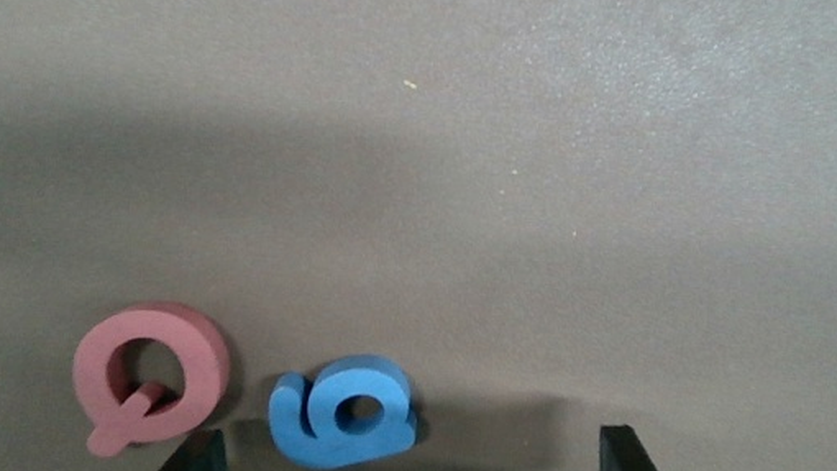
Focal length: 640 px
The distance from the camera to the blue letter is 15.2 centimeters.
The estimated width of the blue letter is 2.4 centimeters.
The longest measurement of the blue letter is around 3.4 centimeters.
As the crow flies, the blue letter at (340,414) to the worktop at (585,54) is 10.3 centimeters.
